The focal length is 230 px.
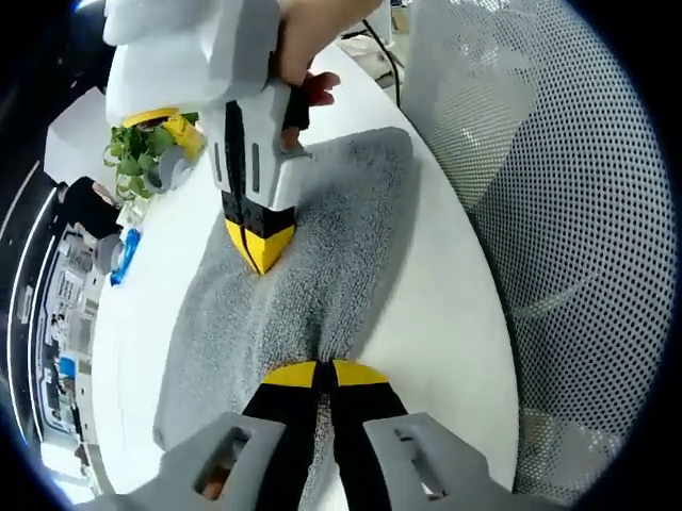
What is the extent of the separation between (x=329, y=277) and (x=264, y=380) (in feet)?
0.227

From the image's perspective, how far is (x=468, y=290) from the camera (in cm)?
10.9

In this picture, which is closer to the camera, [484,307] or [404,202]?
[484,307]

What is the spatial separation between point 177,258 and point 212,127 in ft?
0.760

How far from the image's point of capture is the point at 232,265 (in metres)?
0.175

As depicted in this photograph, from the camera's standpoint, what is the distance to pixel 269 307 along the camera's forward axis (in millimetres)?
136

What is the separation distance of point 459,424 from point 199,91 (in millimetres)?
187

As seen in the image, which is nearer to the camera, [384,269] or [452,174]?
[384,269]

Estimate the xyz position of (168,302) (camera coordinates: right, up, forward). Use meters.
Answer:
(-0.212, -0.058, 0.232)

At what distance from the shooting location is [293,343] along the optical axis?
0.399 feet

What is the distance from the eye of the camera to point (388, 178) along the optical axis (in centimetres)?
14.4

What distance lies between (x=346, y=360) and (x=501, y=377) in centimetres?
8.8

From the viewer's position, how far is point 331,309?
0.410 ft

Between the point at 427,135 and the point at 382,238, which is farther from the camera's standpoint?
the point at 427,135

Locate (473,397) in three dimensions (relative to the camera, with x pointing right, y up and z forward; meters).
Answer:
(0.073, -0.072, 0.082)

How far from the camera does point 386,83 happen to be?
79.1 cm

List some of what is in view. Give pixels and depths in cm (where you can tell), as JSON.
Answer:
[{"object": "small green plant", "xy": [139, 154]}, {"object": "grey towel", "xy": [320, 266], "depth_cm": 13.5}, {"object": "mesh chair", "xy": [566, 213]}, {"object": "white table", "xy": [448, 319], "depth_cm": 10.8}]

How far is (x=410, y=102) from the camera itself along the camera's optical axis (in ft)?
0.632
